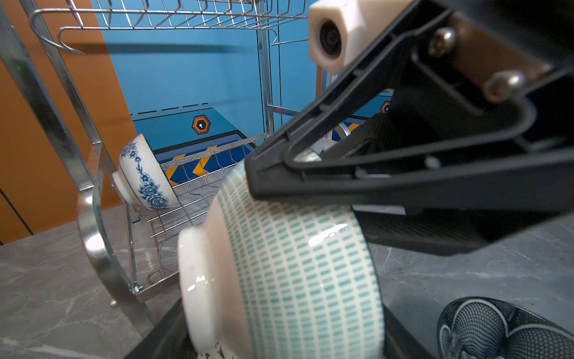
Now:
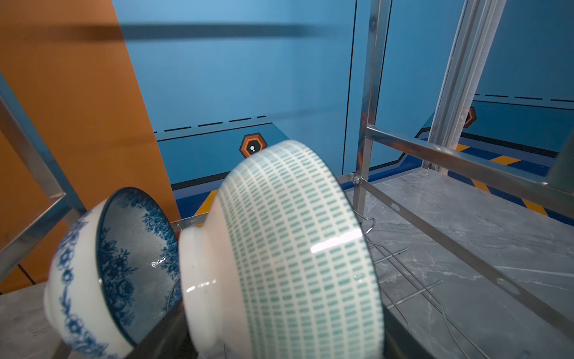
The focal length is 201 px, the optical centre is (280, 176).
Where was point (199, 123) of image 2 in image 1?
[162, 108]
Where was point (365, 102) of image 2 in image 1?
[264, 91]
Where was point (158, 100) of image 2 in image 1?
[133, 93]
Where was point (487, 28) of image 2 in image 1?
hidden
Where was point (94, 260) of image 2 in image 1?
[151, 150]
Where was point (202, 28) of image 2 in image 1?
[161, 47]
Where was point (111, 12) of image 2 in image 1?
[100, 36]
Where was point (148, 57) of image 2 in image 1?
[125, 64]
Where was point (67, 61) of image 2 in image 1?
[69, 66]
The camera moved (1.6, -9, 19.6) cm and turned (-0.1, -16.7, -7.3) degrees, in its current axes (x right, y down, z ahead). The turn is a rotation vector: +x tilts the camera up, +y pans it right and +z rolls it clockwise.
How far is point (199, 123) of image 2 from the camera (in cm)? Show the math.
Same point in image 1: (162, 108)
Lens distortion: small
Without the rotation = (162, 108) rotated by (0.1, 16.7, 7.3) degrees = (239, 105)
Shift in x = 239 - 199 = 40 px
Pixels from centre = 239 - 280 = -41 px
Depth = (focal length * move right - pixels from centre * move ahead) / shift = (201 * 1.6 - (-41) * 19.6) / 40 = (321.6 - (-803.6)) / 40 = 1125.2 / 40 = 28.1 cm
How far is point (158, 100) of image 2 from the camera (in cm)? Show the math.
Same point in image 1: (133, 93)
Lens distortion: small
Without the rotation = (133, 93) rotated by (0.1, 16.7, 7.3) degrees = (218, 92)
Shift in x = 218 - 158 = 60 px
Pixels from centre = 218 - 280 = -62 px
Depth = (focal length * move right - pixels from centre * move ahead) / shift = (201 * 1.6 - (-62) * 19.6) / 60 = (321.6 - (-1215.2)) / 60 = 1536.8 / 60 = 25.6 cm
